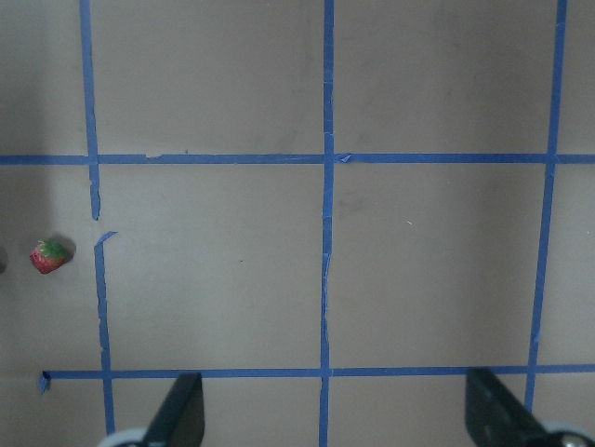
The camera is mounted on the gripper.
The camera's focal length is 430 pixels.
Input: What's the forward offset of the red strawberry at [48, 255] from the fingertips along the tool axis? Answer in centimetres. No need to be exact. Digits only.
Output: 27
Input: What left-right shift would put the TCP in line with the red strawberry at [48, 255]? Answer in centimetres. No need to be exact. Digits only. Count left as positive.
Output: 27
